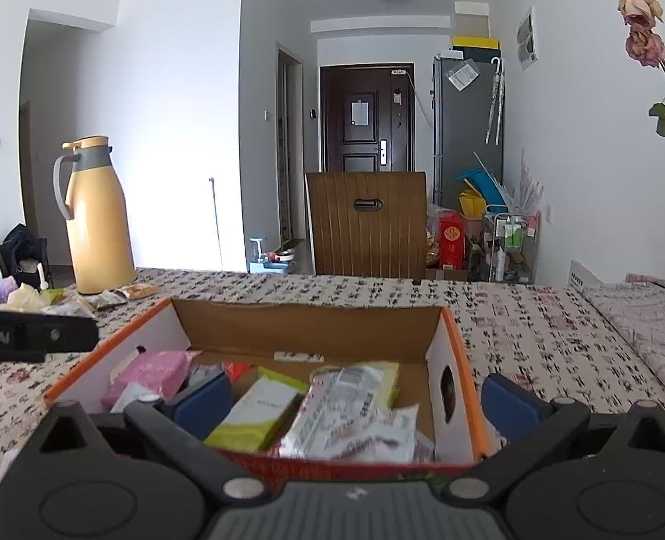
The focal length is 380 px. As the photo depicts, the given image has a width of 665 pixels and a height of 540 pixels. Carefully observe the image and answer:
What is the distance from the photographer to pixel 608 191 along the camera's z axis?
1.02 meters

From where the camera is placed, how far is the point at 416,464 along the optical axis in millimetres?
182

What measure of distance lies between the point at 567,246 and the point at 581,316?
111.3cm

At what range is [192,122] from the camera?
266.6 cm

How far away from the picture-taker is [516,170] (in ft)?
7.46

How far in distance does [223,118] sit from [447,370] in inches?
108.71

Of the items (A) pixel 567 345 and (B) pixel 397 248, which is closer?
(A) pixel 567 345

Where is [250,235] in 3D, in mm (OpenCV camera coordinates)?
(-652, -274, 2982)

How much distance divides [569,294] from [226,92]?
2.68 metres

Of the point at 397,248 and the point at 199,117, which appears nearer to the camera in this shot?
the point at 397,248

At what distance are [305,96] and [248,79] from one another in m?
1.48

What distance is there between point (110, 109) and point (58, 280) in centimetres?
173.2

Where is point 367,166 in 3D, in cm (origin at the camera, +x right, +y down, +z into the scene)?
(42.1, -128.7, 461.5)

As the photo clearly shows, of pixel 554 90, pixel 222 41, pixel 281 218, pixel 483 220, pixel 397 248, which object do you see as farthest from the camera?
pixel 281 218

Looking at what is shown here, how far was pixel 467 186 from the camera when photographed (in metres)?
2.71

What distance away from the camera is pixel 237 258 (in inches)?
115.28

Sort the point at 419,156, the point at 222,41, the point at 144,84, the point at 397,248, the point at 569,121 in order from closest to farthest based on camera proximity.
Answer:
the point at 397,248 < the point at 569,121 < the point at 222,41 < the point at 144,84 < the point at 419,156

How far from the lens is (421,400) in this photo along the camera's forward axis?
34.1cm

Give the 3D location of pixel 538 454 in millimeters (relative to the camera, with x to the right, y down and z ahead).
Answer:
(39, 35, 59)

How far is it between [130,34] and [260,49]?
1211 millimetres

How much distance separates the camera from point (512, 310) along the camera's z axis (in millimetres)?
531

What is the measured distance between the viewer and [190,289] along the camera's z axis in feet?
2.20

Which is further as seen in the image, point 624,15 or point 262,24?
point 262,24
